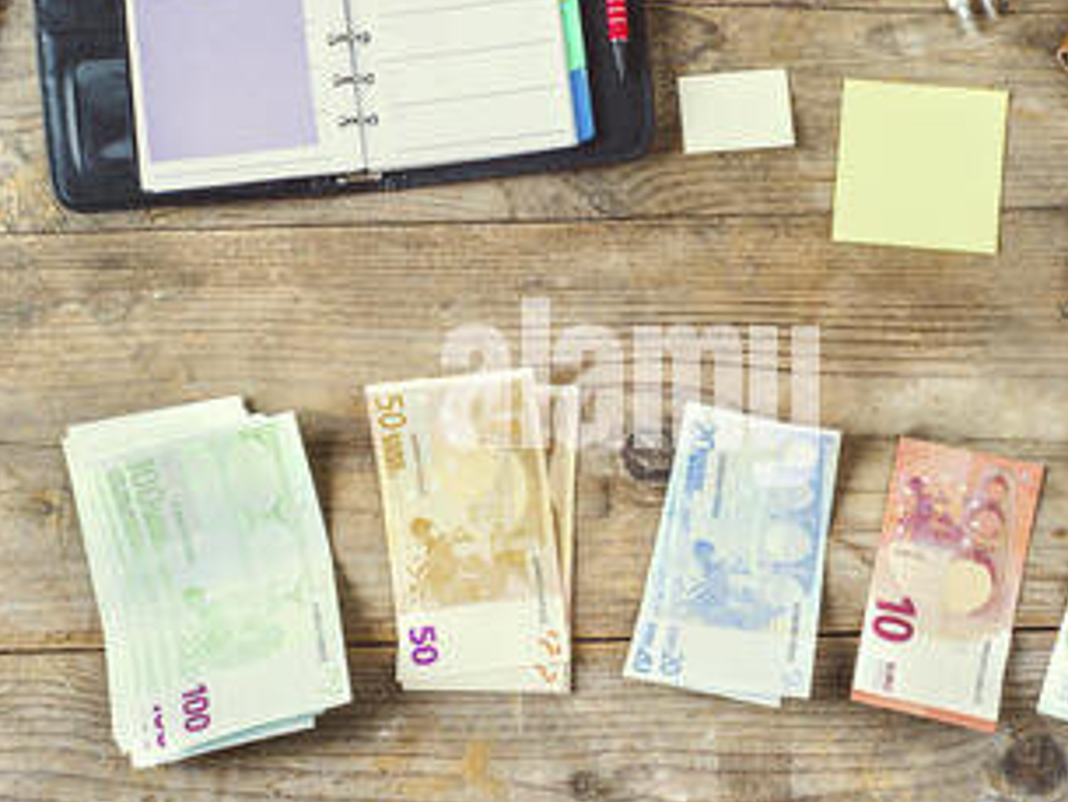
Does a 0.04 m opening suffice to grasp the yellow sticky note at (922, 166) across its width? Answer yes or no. no
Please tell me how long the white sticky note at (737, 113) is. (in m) approx. 0.049 m
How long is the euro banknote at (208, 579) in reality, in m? approx. 0.157 m
